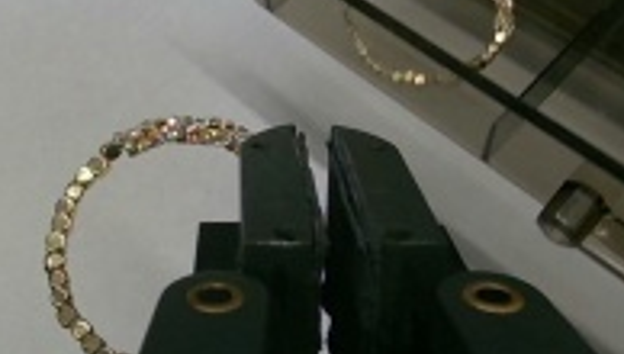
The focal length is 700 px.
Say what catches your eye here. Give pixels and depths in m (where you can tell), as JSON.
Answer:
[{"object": "bracelet", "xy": [120, 220]}, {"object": "open drawer", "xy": [410, 75], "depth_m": 0.162}]

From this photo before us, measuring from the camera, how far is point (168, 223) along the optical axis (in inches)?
7.78

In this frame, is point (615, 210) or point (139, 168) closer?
point (615, 210)

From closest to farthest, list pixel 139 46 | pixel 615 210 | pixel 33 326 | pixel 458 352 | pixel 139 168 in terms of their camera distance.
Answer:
pixel 458 352, pixel 615 210, pixel 33 326, pixel 139 168, pixel 139 46

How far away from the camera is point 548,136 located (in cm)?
14.1

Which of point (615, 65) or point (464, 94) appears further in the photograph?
point (615, 65)

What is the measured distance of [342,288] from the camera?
86mm

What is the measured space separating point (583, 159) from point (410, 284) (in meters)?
0.075

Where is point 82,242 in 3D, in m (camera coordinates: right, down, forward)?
(-0.066, 0.019, 0.195)

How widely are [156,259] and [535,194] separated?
0.100m

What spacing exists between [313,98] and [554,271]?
0.085m

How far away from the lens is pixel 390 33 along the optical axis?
0.507 feet

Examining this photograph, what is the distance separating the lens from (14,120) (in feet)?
0.711

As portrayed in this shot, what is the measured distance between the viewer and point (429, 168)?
0.674 ft

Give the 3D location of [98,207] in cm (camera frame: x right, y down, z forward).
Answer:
(-6.3, 0.9, 20.1)

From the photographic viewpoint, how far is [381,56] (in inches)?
6.53

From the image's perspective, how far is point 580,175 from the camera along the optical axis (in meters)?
0.143

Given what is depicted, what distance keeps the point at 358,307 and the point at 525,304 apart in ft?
0.059
